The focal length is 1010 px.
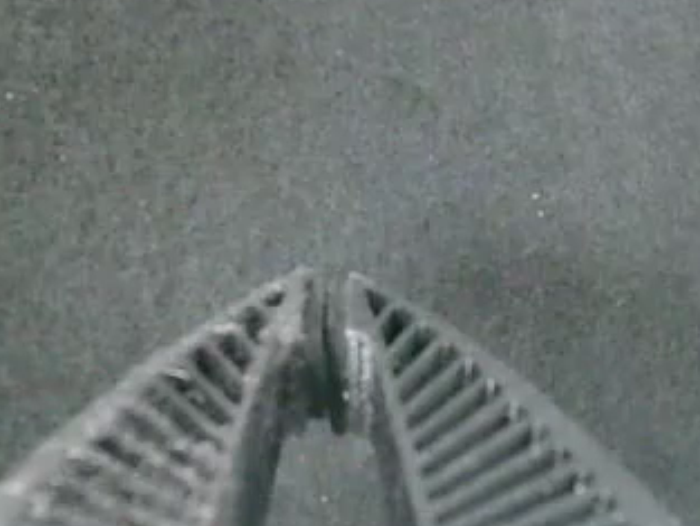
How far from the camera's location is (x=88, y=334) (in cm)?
15.9

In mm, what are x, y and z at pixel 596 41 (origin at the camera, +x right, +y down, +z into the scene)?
(43, -39, 175)

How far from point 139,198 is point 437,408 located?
0.240 ft

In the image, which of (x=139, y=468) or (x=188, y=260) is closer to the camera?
(x=139, y=468)

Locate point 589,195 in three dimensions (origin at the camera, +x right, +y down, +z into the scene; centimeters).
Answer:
(4.0, -1.1, 16.9)

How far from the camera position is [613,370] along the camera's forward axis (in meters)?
0.162

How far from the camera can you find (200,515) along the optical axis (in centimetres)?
9.5

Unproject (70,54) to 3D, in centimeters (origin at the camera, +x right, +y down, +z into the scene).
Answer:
(-4.7, -3.5, 16.9)

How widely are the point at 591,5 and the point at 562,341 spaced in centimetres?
6.1

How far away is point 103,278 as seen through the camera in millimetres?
161

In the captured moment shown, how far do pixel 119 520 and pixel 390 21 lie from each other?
10.6cm

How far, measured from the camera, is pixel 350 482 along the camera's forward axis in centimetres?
15.6

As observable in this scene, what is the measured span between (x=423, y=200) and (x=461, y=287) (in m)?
0.016

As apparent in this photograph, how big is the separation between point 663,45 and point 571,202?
3.5 cm

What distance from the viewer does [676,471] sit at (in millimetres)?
160

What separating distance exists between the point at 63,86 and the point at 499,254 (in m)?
0.077

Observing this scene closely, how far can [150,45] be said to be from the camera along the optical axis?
6.71 inches

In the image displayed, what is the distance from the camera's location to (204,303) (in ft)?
0.529

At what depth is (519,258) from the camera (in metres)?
0.166

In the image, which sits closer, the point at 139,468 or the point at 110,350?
the point at 139,468
